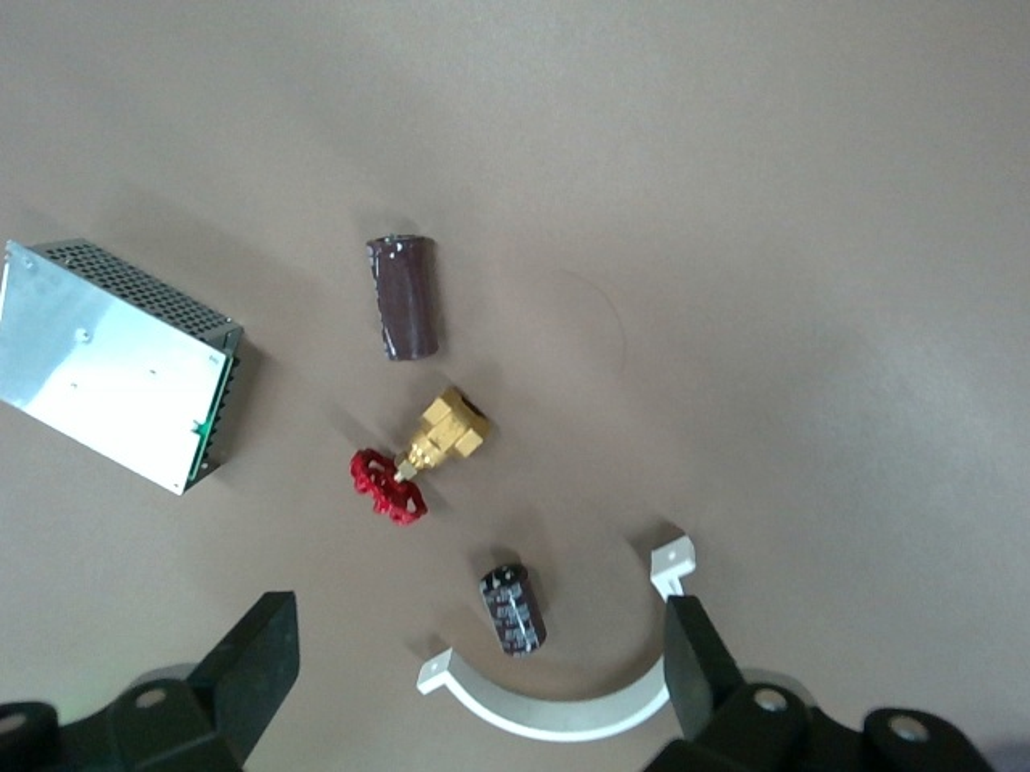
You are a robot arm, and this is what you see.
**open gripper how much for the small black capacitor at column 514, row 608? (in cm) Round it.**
About 3 cm

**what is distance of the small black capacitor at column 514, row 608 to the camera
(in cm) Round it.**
About 36 cm

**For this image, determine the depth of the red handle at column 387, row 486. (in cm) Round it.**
About 34 cm

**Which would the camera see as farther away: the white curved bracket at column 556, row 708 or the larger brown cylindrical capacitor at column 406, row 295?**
The white curved bracket

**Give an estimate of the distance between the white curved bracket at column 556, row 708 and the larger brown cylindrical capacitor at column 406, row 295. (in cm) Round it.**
About 29 cm

